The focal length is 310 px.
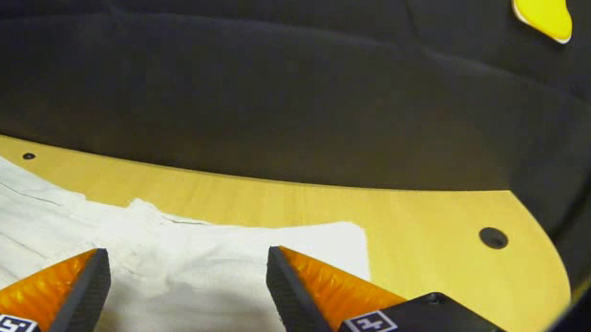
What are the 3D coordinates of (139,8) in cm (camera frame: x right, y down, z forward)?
(-15.4, -19.2, 25.3)

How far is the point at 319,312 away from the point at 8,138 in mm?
626

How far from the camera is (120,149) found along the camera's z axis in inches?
15.87

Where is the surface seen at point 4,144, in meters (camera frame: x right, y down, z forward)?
(-0.523, -0.024, 0.371)

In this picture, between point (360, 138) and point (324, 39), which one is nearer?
point (324, 39)

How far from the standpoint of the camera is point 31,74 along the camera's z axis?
294mm

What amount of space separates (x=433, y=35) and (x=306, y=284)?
12.40 inches

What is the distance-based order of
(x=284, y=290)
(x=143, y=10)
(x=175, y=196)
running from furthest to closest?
(x=175, y=196) → (x=143, y=10) → (x=284, y=290)

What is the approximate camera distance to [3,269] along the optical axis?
19.1 centimetres

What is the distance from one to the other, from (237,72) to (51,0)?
0.840ft

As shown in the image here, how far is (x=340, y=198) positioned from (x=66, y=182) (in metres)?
0.391

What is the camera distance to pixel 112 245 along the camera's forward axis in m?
0.266

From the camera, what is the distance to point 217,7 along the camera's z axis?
26.5 cm

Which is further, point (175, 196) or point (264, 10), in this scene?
point (175, 196)

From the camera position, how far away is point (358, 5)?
273 millimetres

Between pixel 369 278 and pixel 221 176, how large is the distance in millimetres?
263

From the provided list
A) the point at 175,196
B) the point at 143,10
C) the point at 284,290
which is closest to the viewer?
the point at 284,290

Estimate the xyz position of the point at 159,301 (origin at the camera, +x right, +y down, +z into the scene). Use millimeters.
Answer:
(-96, 131, 211)

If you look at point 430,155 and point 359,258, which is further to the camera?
point 430,155

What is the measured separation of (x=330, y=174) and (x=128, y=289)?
12.09 inches

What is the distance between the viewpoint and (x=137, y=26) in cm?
26.8

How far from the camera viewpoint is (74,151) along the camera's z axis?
16.06 inches

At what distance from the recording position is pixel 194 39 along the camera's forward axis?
0.288 meters
